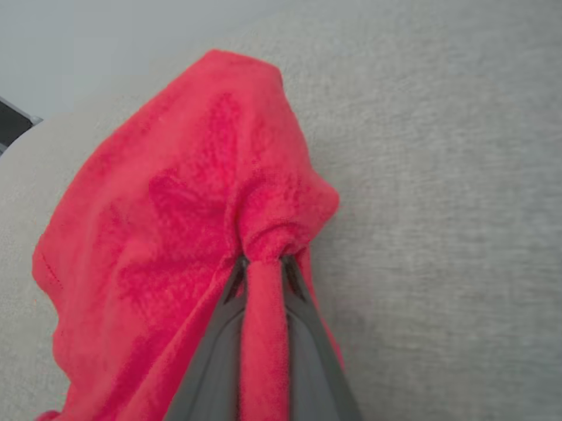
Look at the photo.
Q1. Which is further off, pixel (83, 23) or pixel (557, 107)?
A1. It would be pixel (83, 23).

Q2. What's the length of the vector from pixel (534, 336) to pixel (557, 107)?
A2. Around 8.6 cm, point to point.

Q3. How much deeper does pixel (393, 56) sit in the image than pixel (534, 336)?
A3. Roughly 7.6 cm farther from the camera.

Q4. Tell me the distance from the viewpoint to pixel (527, 351).
A4. Approximately 8.4 cm.

Q5. whats closer to the camera pixel (552, 60) or pixel (122, 310)
A5. Pretty sure it's pixel (122, 310).

